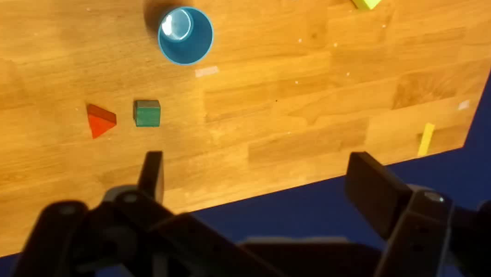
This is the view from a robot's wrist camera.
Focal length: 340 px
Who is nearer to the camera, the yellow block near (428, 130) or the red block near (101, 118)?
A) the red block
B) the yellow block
A)

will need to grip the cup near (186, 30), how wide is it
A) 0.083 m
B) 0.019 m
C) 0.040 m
A)

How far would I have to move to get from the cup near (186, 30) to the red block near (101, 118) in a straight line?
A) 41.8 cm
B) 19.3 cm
B)

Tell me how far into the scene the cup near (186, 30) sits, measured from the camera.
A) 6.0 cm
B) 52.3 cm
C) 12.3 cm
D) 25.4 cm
B)

